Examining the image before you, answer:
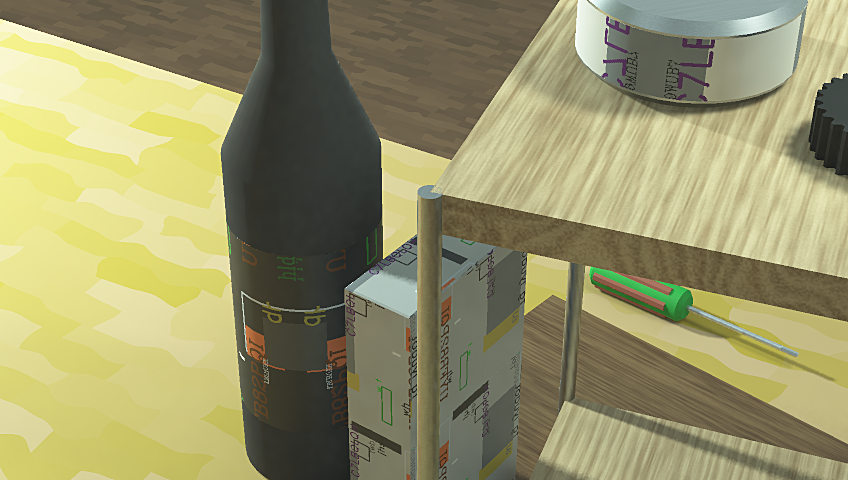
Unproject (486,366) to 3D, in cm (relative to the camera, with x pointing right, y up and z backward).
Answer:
(3.0, -6.0, -72.6)

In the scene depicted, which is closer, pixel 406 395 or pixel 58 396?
pixel 406 395

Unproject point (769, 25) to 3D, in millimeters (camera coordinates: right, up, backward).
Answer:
(123, 76, -543)

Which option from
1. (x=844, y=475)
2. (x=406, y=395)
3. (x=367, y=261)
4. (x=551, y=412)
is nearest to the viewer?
(x=406, y=395)

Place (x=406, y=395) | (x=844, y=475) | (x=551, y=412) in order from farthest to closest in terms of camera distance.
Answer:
(x=551, y=412) > (x=844, y=475) > (x=406, y=395)

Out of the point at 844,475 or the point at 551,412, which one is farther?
the point at 551,412

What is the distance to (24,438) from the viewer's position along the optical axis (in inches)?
32.72

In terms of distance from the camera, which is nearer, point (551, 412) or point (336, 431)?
point (336, 431)

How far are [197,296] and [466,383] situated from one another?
0.901ft

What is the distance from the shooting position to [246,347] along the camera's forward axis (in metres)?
0.76

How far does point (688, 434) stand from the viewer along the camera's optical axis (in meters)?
0.81

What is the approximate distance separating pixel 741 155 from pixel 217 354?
43.8 centimetres

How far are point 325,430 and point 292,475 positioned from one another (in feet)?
0.12

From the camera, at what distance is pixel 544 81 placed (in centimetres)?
57.4

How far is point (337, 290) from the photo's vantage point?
2.391ft

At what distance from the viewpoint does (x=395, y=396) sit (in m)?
0.68

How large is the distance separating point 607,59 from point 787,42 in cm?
6.5

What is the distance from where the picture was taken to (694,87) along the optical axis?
1.802 feet

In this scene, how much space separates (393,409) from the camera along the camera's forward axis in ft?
2.25

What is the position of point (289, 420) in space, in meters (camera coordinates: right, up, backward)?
(-0.068, -0.091, -0.772)

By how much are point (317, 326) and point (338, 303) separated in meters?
0.02

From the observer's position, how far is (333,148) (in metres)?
0.69

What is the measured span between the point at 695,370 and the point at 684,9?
0.37 meters
